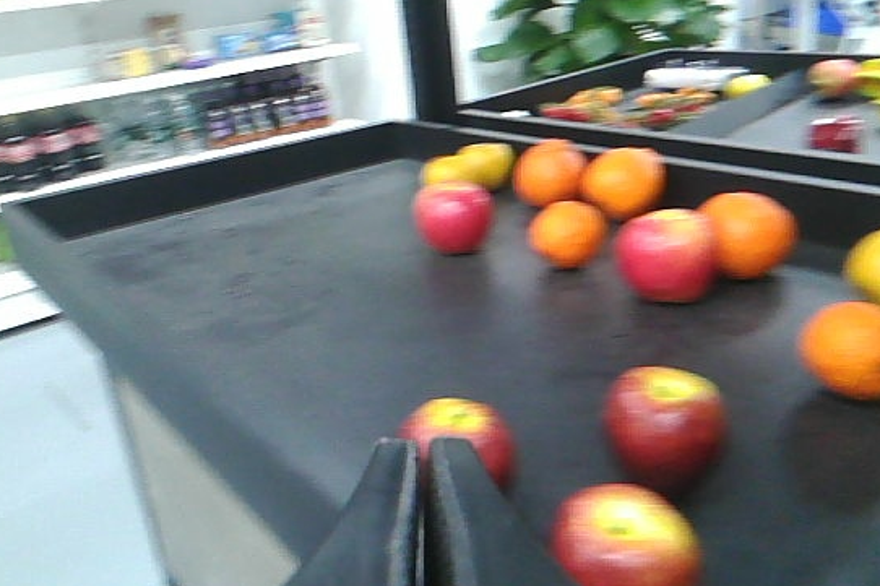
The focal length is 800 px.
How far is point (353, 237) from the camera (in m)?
1.101
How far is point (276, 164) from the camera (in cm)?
139.6
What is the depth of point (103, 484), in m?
1.796
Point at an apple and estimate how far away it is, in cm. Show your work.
Location: (474, 422)
Endpoints: (409, 415), (513, 452)
Apparent size = sqrt((513 - 409)^2 + (452 - 415)^2) = 110 px
Physical size: about 7.0 cm
Distance = focal length * physical size / apparent size = 800 * 7.0 / 110 = 50.9 cm
